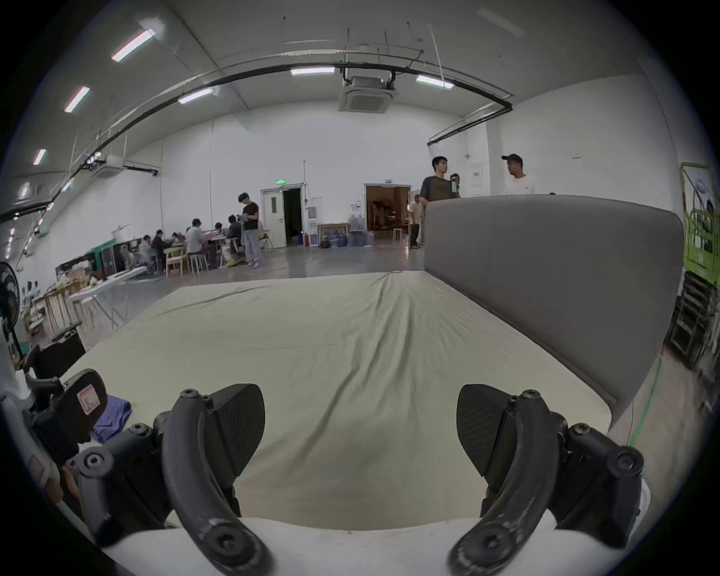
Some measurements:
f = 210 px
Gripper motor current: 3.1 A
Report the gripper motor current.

3.1 A

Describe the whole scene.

A wide fisheye view shows a large indoor workspace with white walls and strip lights on the ceiling. In the foreground, two black gripper jaws face a broad surface covered with a wrinkled pale cloth, with a tall grey panel along its right side. Several people are in the background, some seated at tables on the left and others standing.

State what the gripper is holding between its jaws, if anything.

The gripper isn't holding anything; its jaws are open and empty.

Looking at this photo, what's the depth of the surface at (275,433)?

0.35 m

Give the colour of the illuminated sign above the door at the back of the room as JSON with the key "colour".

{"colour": "green"}

Depth comparison between the grey headboard at pixel (545,281) and the surface at (258,257): which is farther?

the surface at (258,257)

Tell me how far into the scene the surface at (363,122) sits, measured from the camera.

5.90 m

